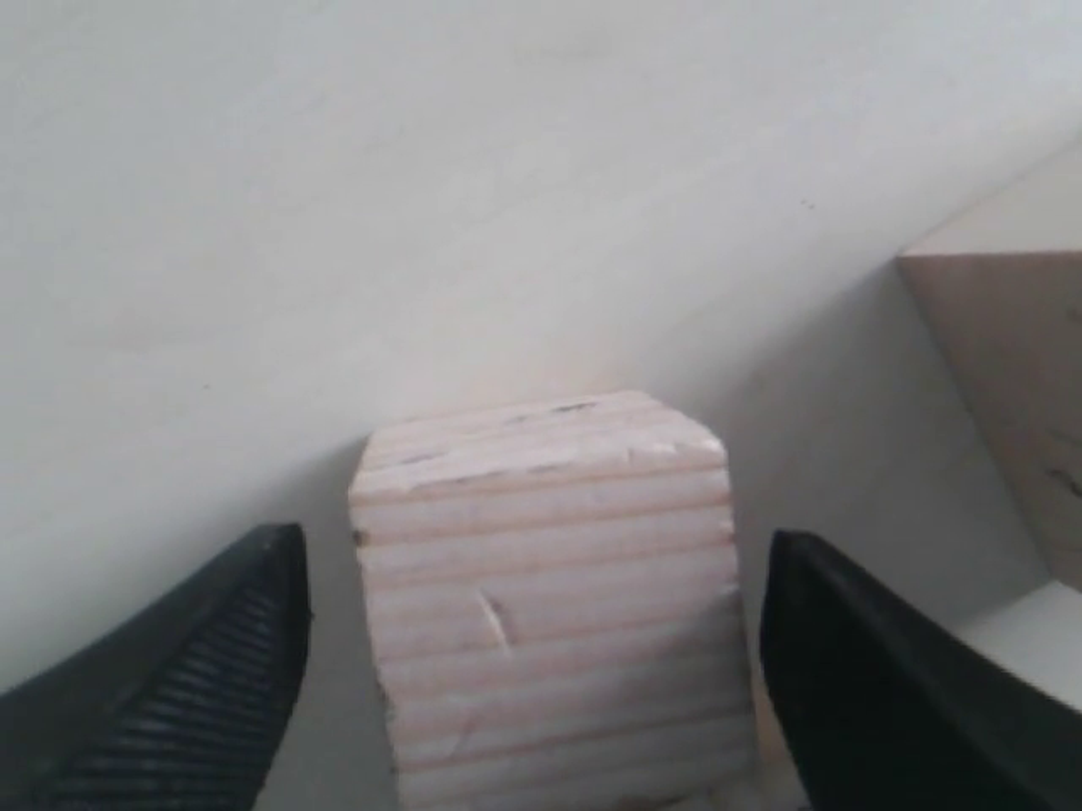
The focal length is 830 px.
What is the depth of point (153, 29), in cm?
14.2
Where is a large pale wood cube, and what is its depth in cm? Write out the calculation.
Pixel: (546, 553)
Edges: (370, 633), (737, 585)
Apparent size = √((737 - 370)² + (633 - 585)²) = 370 px
Physical size ≈ 4.9 cm
Depth = focal length × physical size / apparent size = 830 × 4.9 / 370 = 11.0 cm
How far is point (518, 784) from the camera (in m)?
0.112
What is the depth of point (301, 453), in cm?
15.3
